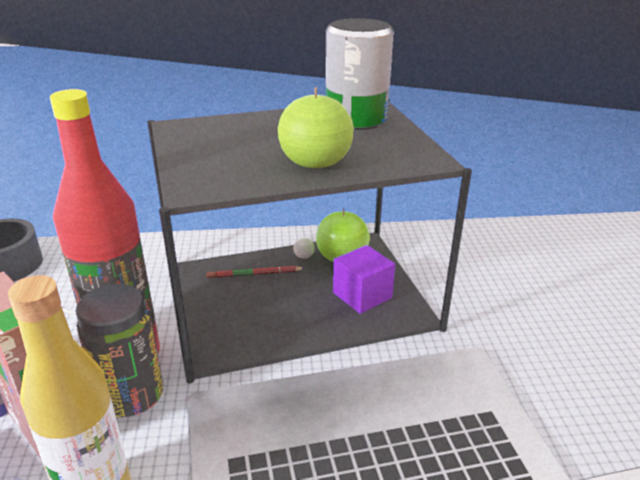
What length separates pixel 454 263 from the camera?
25.93 inches

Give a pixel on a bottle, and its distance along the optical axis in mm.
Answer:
(94, 210), 550 mm

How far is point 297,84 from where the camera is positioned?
3963 millimetres

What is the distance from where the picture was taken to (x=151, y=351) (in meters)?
0.58

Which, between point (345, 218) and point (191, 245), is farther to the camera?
point (191, 245)

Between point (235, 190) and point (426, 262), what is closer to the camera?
point (235, 190)

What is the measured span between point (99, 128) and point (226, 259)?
276.9 cm

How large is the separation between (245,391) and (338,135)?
277mm

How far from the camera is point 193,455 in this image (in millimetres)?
549

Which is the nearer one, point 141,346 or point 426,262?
point 141,346

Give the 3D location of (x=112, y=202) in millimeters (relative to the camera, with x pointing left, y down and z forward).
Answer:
(195, -35, 559)

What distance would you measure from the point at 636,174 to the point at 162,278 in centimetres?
270.5

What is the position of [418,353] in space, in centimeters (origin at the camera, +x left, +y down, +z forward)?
(-11.3, 13.0, 68.2)

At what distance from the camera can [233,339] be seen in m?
0.69

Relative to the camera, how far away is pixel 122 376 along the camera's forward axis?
565 millimetres

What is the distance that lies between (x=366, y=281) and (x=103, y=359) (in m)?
0.31

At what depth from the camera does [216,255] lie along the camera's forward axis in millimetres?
848

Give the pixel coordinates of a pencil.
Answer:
(253, 271)

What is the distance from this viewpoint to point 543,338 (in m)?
0.70
